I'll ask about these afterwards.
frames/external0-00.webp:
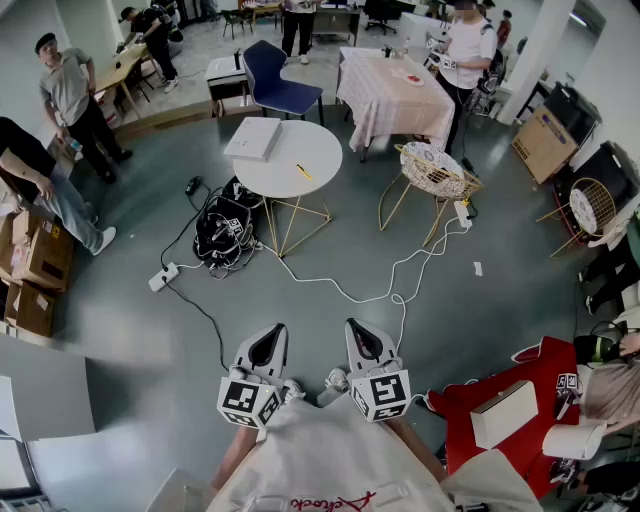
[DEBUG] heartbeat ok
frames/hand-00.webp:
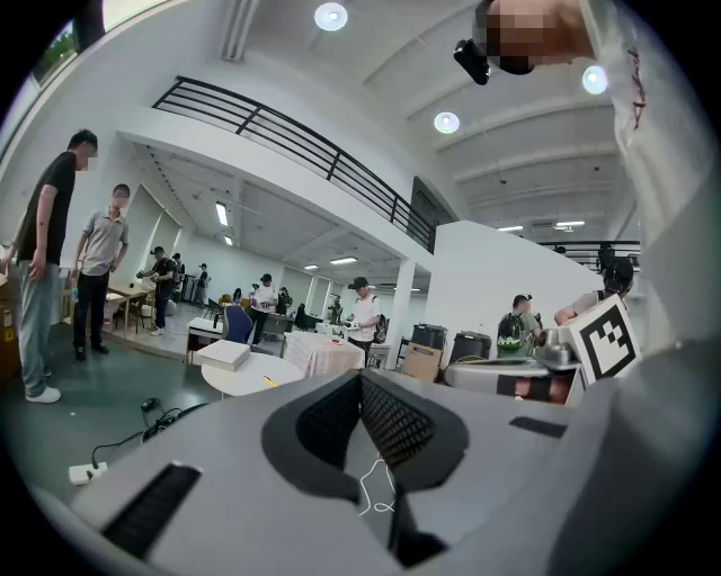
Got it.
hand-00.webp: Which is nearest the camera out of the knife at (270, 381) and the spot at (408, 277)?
That's the knife at (270, 381).
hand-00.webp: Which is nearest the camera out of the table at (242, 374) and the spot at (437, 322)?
The table at (242, 374), it seems.
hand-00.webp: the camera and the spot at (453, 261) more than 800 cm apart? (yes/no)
No
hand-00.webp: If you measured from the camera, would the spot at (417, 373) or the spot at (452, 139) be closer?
The spot at (417, 373).
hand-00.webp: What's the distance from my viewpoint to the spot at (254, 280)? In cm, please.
523 cm or so.
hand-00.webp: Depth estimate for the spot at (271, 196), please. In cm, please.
255 cm from the camera.
